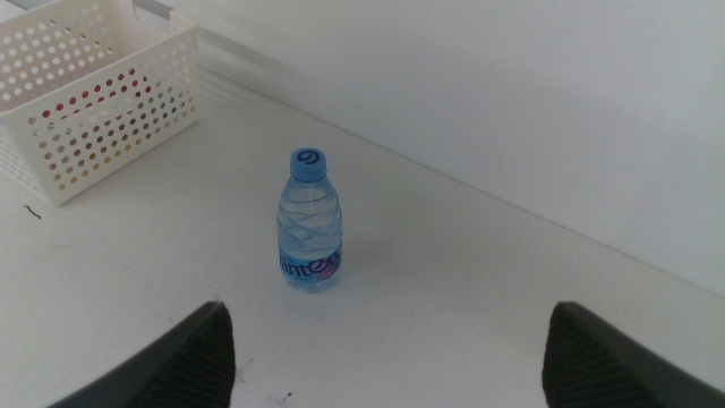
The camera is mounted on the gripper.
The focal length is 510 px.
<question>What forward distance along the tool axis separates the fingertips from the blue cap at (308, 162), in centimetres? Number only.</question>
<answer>32.7</answer>
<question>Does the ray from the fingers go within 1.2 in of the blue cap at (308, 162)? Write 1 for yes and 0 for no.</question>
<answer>0</answer>
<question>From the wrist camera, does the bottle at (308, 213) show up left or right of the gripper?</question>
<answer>left</answer>
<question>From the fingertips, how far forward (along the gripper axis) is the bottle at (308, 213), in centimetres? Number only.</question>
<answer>33.3</answer>
